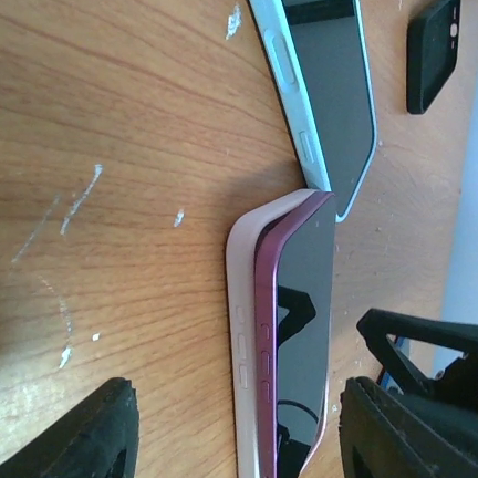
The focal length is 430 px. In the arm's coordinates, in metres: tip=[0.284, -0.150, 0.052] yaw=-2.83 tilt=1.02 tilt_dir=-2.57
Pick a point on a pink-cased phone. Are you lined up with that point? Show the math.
Pink-cased phone: pixel (242, 239)
Where the gripper would land if lowered straight down: (98, 353)
Offset right in the image ≈ 0.056 m
Offset up in the image ≈ 0.024 m
Image right, in the arm's axes = (cos(yaw), sin(yaw)) = (cos(-2.83), sin(-2.83)) = (-0.952, -0.307)
Image up, in the arm's axes = (-sin(yaw), cos(yaw)) = (0.307, -0.952)
Move = offset right × image right + offset up × image up = 0.056 × (-0.952, -0.307) + 0.024 × (0.307, -0.952) = (-0.046, -0.040) m
New position = tip + move = (0.284, -0.150) + (-0.046, -0.040) = (0.238, -0.190) m
Distance to move = √((-0.046)² + (-0.040)²) = 0.061 m
Lined up (within 0.02 m)? 0.061 ≥ 0.02, so no
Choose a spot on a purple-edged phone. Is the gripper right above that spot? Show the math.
Purple-edged phone: pixel (294, 252)
Where the gripper would land if lowered straight down: (98, 353)
Offset right in the image ≈ 0.069 m
Offset up in the image ≈ 0.018 m
Image right, in the arm's axes = (cos(yaw), sin(yaw)) = (cos(-2.83), sin(-2.83)) = (-0.952, -0.307)
Image up, in the arm's axes = (-sin(yaw), cos(yaw)) = (0.307, -0.952)
Move = offset right × image right + offset up × image up = 0.069 × (-0.952, -0.307) + 0.018 × (0.307, -0.952) = (-0.060, -0.038) m
New position = tip + move = (0.284, -0.150) + (-0.060, -0.038) = (0.224, -0.188) m
Distance to move = √((-0.060)² + (-0.038)²) = 0.071 m
Lined up (within 0.02 m)? 0.071 ≥ 0.02, so no
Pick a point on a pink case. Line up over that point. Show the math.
Pink case: pixel (274, 239)
Where the gripper would land if lowered straight down: (98, 353)
Offset right in the image ≈ 0.057 m
Offset up in the image ≈ 0.025 m
Image right, in the arm's axes = (cos(yaw), sin(yaw)) = (cos(-2.83), sin(-2.83)) = (-0.952, -0.307)
Image up, in the arm's axes = (-sin(yaw), cos(yaw)) = (0.307, -0.952)
Move = offset right × image right + offset up × image up = 0.057 × (-0.952, -0.307) + 0.025 × (0.307, -0.952) = (-0.047, -0.041) m
New position = tip + move = (0.284, -0.150) + (-0.047, -0.041) = (0.237, -0.191) m
Distance to move = √((-0.047)² + (-0.041)²) = 0.062 m
Lined up to begin with (within 0.02 m)? 0.062 ≥ 0.02, so no
